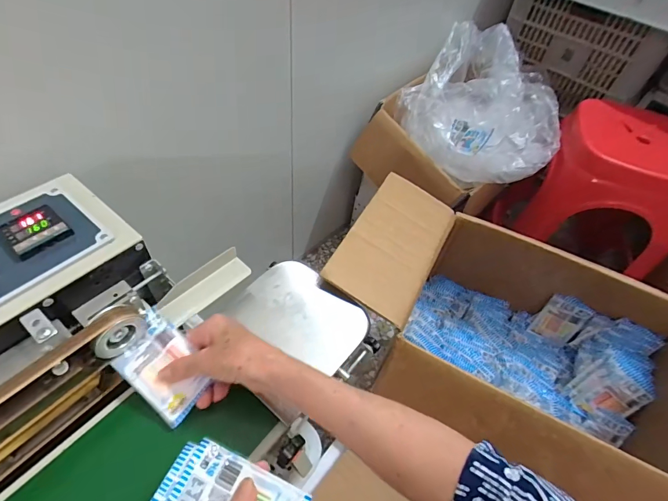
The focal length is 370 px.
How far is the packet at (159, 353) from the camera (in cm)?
37.2
